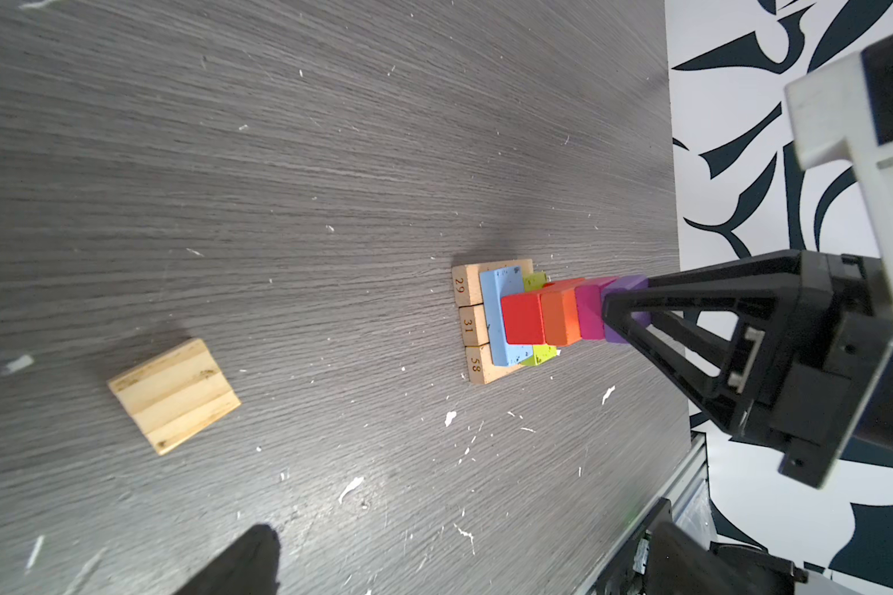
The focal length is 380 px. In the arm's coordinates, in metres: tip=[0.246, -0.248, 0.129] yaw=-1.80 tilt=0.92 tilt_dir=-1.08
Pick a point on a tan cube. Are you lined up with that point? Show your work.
Tan cube: pixel (174, 395)
Spot straight below the gripper: (275, 461)
Error right in the image: about -0.041 m
Error up in the image: about 0.031 m
Image right, in the arm's axes = (cos(yaw), sin(yaw)) = (cos(-1.80), sin(-1.80)) = (-0.227, -0.974)
Image up, in the arm's axes = (-sin(yaw), cos(yaw)) = (0.974, -0.227)
Move = error right * image right + error up * image up = -0.041 * (-0.227, -0.974) + 0.031 * (0.974, -0.227) = (0.040, 0.033) m
New position = tip + move = (0.246, -0.248) + (0.040, 0.033) = (0.286, -0.215) m
Distance to move = sqrt(0.040^2 + 0.033^2) = 0.052 m
Lined up (within 0.02 m)? 0.052 >= 0.02, so no
